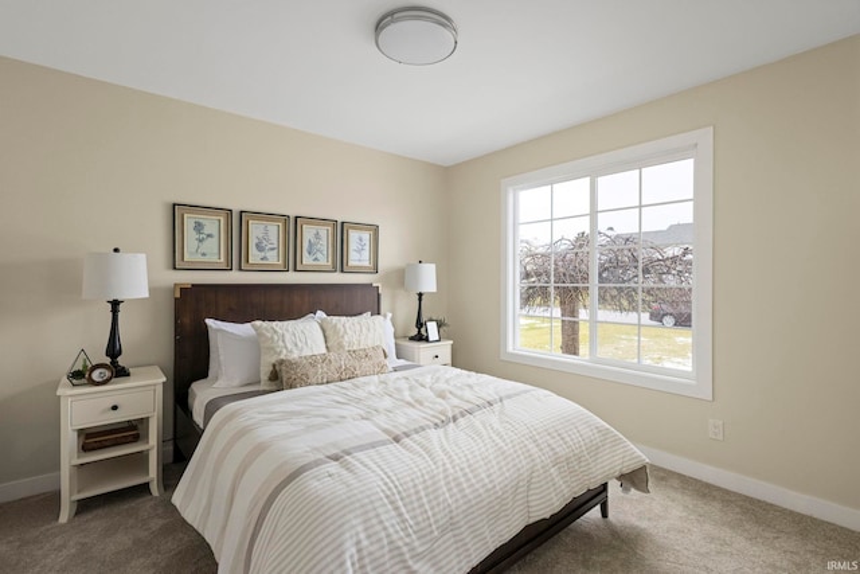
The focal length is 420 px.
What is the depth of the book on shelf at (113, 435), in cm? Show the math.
Endpoints: (81, 442), (139, 430)
True span ≈ 33.8 cm
Apparent span = √((139 - 81)² + (442 - 430)²) = 59 px
Distance = focal length · true span / apparent span = 420 · 33.8 / 59 = 240.6 cm
